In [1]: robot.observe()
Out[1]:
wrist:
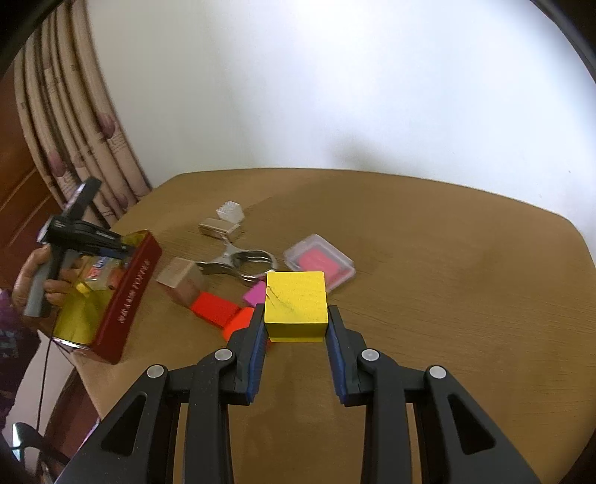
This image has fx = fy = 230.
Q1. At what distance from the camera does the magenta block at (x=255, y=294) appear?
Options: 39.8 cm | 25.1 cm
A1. 25.1 cm

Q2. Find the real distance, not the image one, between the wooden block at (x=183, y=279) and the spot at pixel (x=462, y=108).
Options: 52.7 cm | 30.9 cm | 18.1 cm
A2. 52.7 cm

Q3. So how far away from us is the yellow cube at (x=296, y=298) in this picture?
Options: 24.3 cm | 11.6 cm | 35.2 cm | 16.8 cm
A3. 11.6 cm

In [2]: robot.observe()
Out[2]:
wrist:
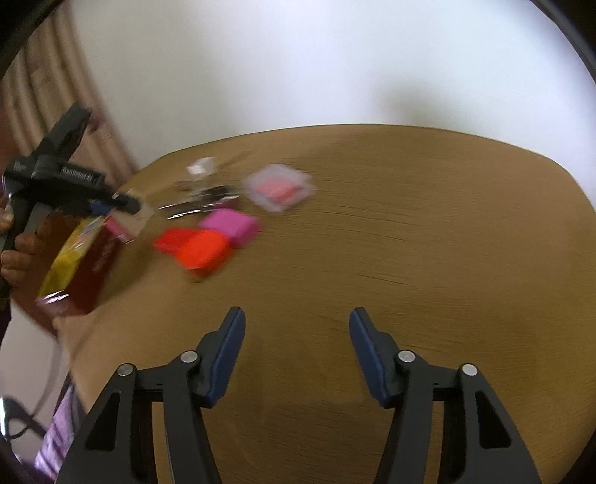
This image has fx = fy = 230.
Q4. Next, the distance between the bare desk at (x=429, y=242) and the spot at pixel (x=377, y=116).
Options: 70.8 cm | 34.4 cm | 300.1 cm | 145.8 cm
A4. 34.4 cm

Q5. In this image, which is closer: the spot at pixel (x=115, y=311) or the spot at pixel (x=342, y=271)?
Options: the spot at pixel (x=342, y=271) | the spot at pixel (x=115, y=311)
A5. the spot at pixel (x=342, y=271)

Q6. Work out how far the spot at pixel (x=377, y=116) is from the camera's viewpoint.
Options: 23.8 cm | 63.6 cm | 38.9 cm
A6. 38.9 cm

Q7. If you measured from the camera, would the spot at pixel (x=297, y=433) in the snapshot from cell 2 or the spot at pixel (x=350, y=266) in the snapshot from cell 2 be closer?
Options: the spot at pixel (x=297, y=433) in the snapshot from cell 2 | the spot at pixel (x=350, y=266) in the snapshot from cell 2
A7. the spot at pixel (x=297, y=433) in the snapshot from cell 2

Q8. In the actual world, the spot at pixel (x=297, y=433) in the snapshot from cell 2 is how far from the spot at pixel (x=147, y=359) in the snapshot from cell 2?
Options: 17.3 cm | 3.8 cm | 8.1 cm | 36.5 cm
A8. 17.3 cm

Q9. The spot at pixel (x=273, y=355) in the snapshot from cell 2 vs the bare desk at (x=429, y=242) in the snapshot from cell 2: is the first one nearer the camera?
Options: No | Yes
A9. Yes

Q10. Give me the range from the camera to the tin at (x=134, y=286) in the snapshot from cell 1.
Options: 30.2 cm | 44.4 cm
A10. 30.2 cm

